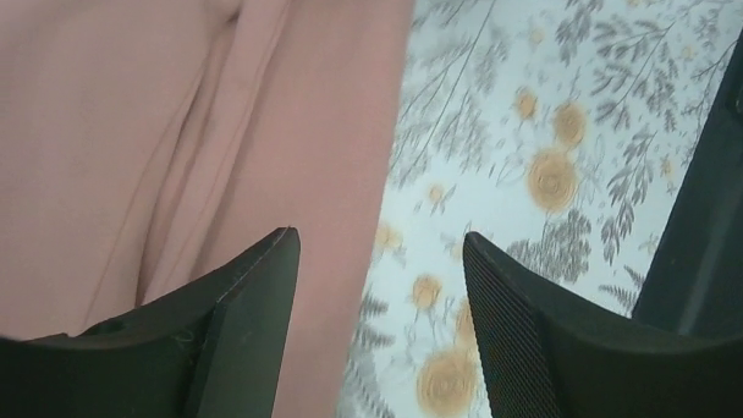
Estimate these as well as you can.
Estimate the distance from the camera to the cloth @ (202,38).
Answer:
236 mm.
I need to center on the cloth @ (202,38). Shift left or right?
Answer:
Left.
